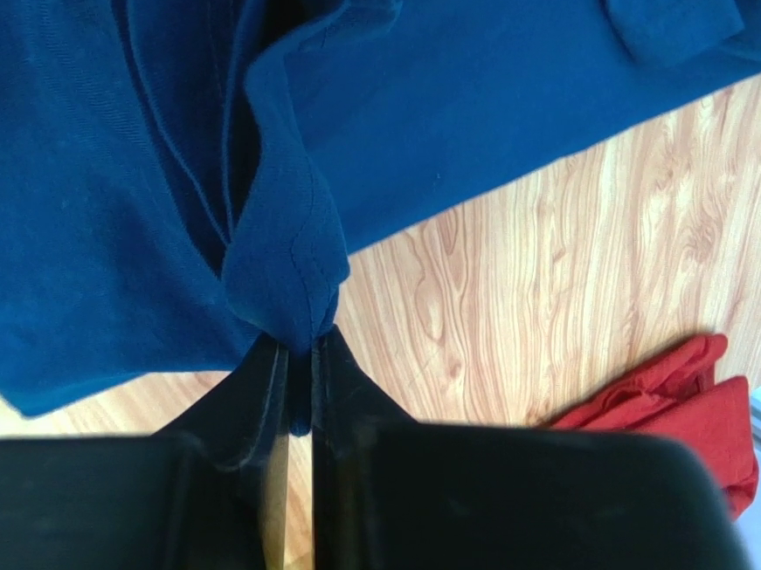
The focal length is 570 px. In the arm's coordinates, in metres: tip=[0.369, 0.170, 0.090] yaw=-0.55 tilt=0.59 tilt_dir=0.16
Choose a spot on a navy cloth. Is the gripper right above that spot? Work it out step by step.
Navy cloth: pixel (112, 139)
Spot straight below the gripper: (206, 229)
Error right in the image ≈ -0.028 m
Error up in the image ≈ 0.040 m
Image right, in the arm's axes = (cos(yaw), sin(yaw)) = (cos(-0.55), sin(-0.55)) = (0.853, -0.523)
Image up, in the arm's axes = (-sin(yaw), cos(yaw)) = (0.523, 0.853)
Move = error right × image right + error up × image up = -0.028 × (0.853, -0.523) + 0.040 × (0.523, 0.853) = (-0.003, 0.049) m
New position = tip + move = (0.369, 0.170) + (-0.003, 0.049) = (0.366, 0.219) m
Length of the move = √((-0.003)² + 0.049²) = 0.049 m
Lined up (within 0.02 m)? 0.049 ≥ 0.02, so no
